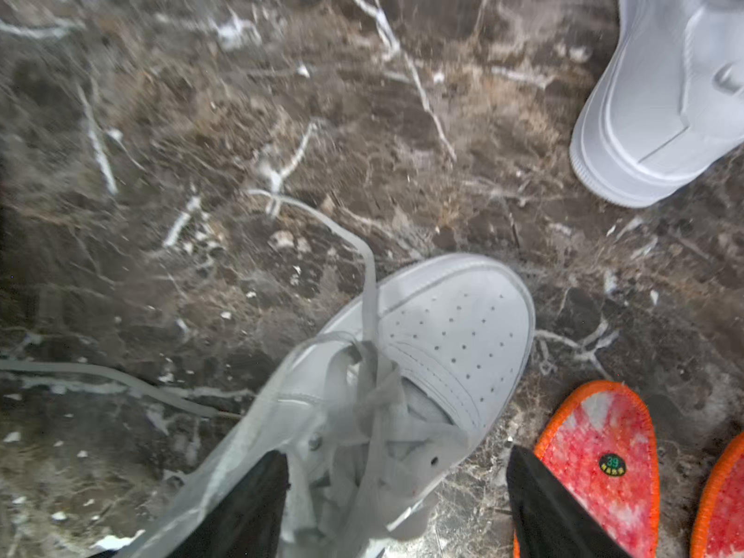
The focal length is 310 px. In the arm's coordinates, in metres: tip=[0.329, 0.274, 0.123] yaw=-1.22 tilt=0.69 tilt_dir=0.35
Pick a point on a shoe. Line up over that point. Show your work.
Shoe: pixel (714, 66)
Where the gripper would land: (394, 412)
Offset right in the picture: about 0.134 m
Offset up in the picture: about 0.144 m
Picture right, in the arm's axes = (cos(yaw), sin(yaw)) = (cos(-1.22), sin(-1.22)) = (0.344, -0.939)
Picture up, in the arm's axes = (-sin(yaw), cos(yaw)) = (0.939, 0.344)
Move = offset right * picture right + offset up * picture up = 0.134 * (0.344, -0.939) + 0.144 * (0.939, 0.344) = (0.181, -0.076) m
Goal = tip + move = (0.329, 0.274) + (0.181, -0.076) = (0.510, 0.198) m
Distance to move = sqrt(0.181^2 + (-0.076)^2) = 0.196 m
Lined up before the move (within 0.02 m)? 0.196 >= 0.02, so no
